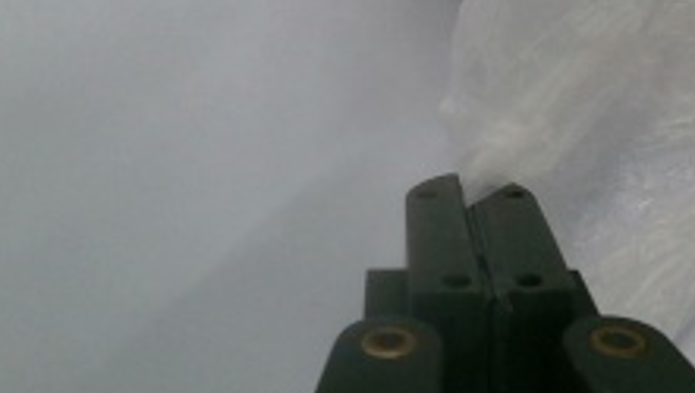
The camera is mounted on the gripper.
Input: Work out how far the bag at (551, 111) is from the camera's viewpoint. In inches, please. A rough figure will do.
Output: 5 inches
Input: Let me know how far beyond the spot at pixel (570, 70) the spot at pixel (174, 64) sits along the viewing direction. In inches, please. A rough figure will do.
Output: 1 inch
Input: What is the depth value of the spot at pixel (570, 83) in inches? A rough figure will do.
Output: 5 inches
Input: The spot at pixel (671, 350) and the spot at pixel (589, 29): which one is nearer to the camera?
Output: the spot at pixel (671, 350)
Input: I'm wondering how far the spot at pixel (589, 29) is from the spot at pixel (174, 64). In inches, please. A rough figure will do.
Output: 3 inches
